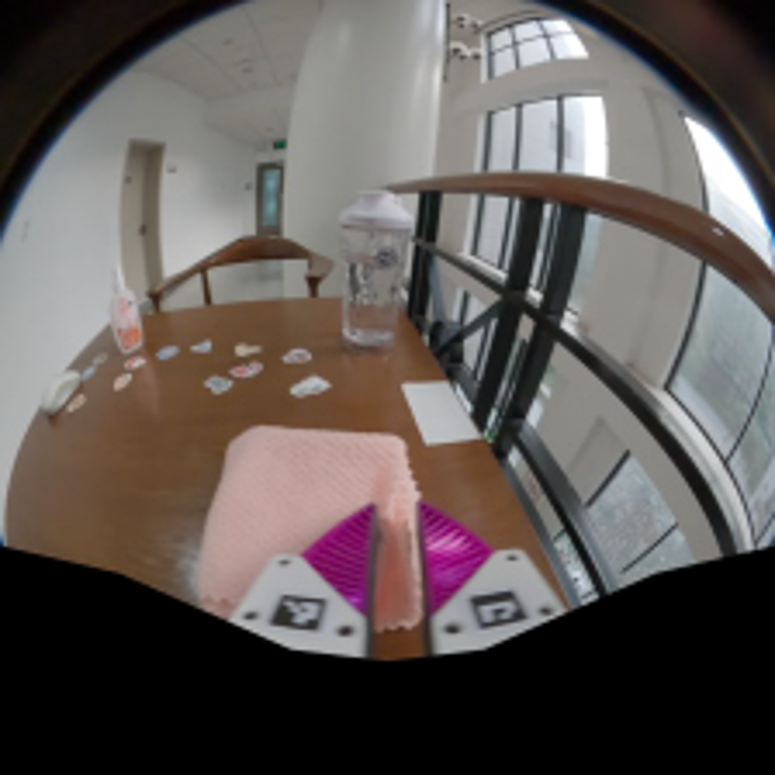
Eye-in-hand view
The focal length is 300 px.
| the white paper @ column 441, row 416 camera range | 31.1 cm |
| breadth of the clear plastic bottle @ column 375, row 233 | 6.6 cm |
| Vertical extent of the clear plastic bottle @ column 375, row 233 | 20.1 cm |
